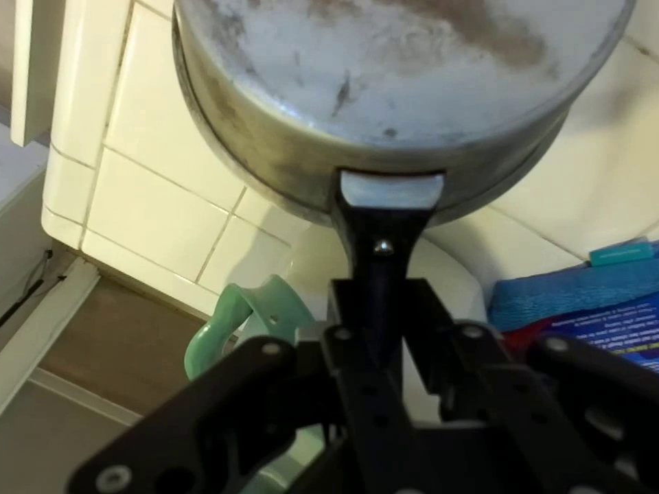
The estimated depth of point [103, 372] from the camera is 269.0 centimetres.
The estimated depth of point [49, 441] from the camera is 254.1 centimetres.
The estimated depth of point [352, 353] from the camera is 11.8 centimetres.
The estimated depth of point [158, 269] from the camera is 43.8 centimetres.
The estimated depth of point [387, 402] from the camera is 9.4 centimetres.
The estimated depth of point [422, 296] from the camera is 15.4 centimetres.
